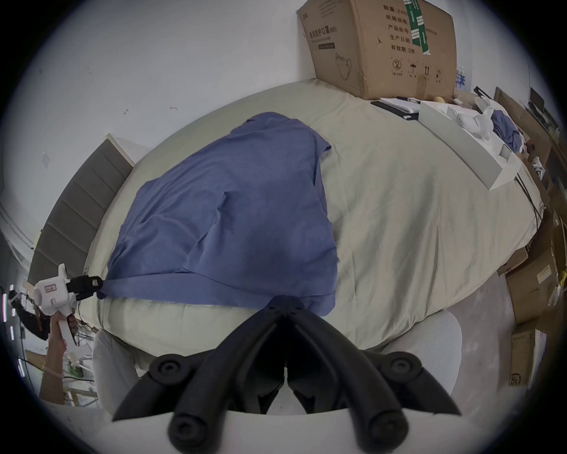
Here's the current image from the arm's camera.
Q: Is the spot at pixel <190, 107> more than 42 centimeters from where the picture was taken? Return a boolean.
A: true
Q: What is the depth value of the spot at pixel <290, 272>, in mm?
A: approximately 192 millimeters
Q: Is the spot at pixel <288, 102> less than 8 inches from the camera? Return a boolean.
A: false
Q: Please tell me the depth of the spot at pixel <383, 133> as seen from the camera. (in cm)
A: approximately 29.6 centimeters
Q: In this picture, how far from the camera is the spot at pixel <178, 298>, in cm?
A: approximately 21.2 centimeters
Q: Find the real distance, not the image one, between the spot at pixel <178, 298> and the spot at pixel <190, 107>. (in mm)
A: approximately 1134 millimeters
